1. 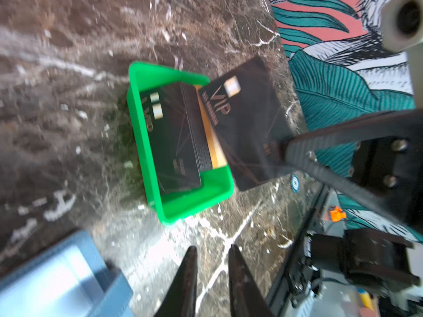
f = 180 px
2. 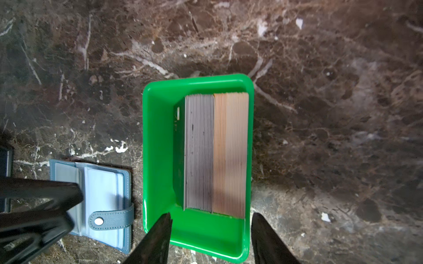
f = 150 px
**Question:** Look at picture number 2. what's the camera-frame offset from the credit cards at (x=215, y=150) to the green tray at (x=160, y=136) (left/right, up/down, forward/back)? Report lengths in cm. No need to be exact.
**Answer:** 5 cm to the left; 1 cm up; 3 cm forward

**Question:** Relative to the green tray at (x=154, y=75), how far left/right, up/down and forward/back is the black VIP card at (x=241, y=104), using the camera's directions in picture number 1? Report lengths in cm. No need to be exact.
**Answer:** 8 cm to the right; 3 cm down; 3 cm back

